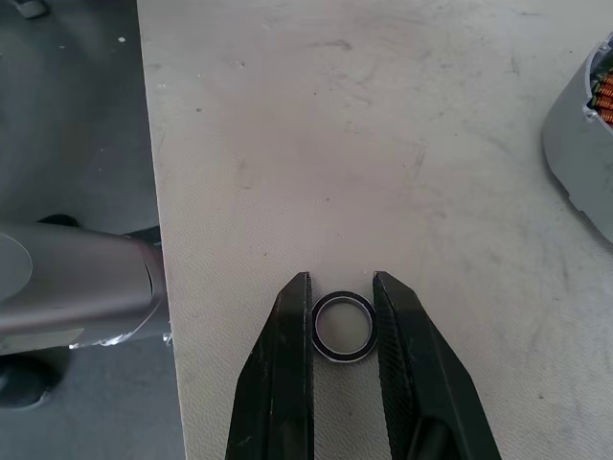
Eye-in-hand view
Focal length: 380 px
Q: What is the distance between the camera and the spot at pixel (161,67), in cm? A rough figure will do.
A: 16 cm or so.
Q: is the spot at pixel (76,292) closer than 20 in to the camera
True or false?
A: true
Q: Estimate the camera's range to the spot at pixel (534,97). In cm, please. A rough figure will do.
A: About 15 cm.
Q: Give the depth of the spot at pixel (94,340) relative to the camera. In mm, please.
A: I'd estimate 298 mm.
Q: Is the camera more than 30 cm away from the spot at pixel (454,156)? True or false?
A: false
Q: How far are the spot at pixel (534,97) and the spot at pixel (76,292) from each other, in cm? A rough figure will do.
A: I'd say 28 cm.
